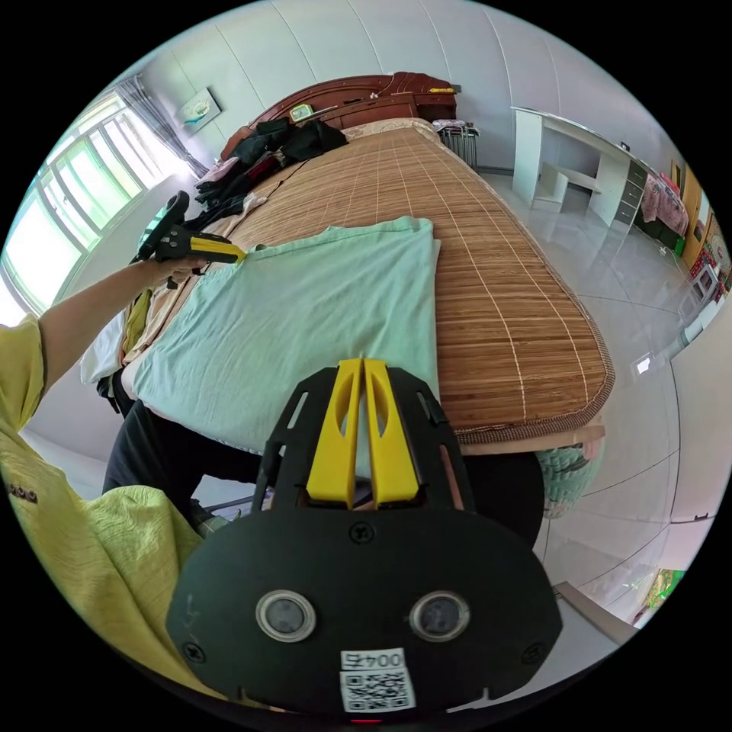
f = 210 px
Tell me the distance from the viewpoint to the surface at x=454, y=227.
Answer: About 11.4 inches.
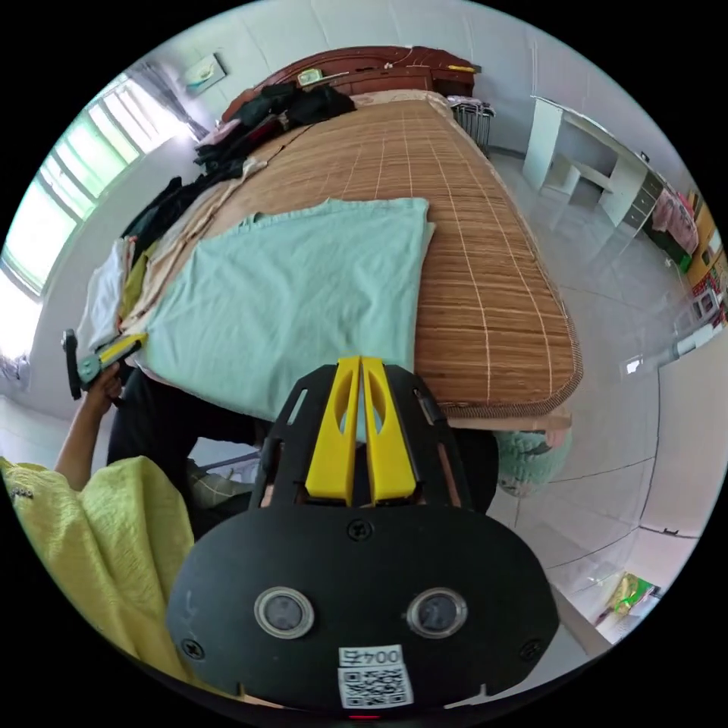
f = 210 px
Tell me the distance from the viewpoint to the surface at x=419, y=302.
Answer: About 8.5 inches.
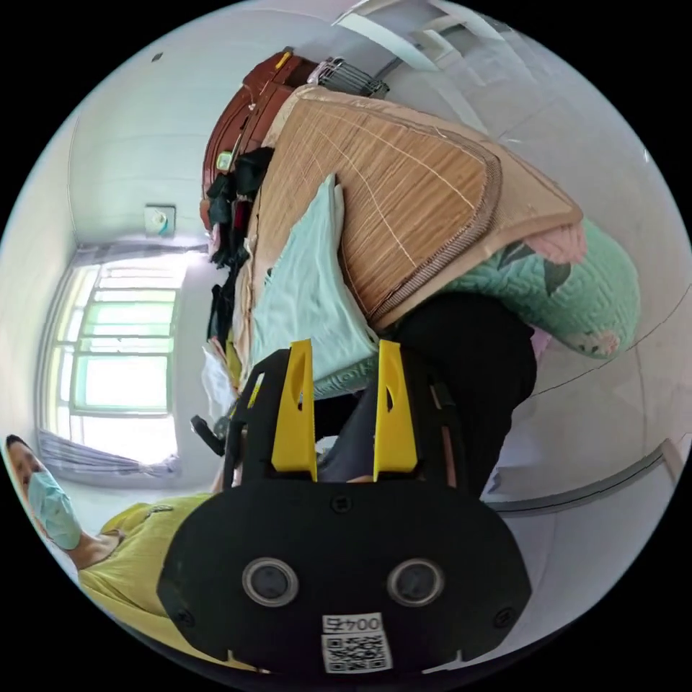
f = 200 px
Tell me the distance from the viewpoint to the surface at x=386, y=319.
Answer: About 8.0 inches.
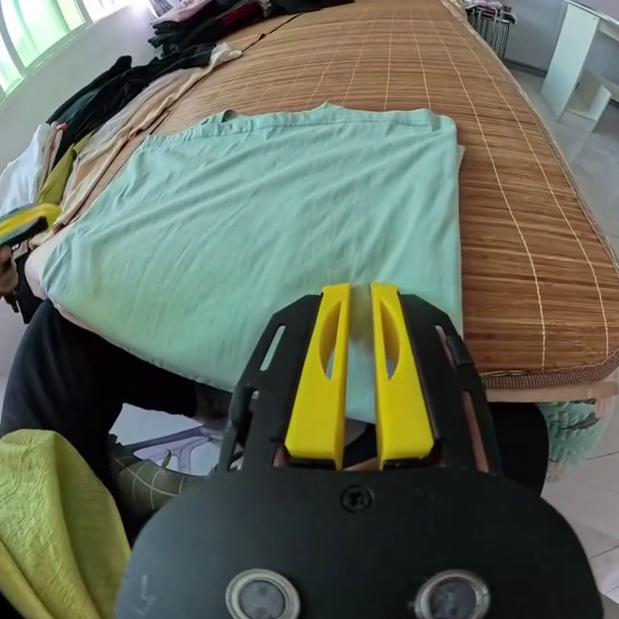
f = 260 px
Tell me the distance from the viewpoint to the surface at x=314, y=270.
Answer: About 7.8 inches.
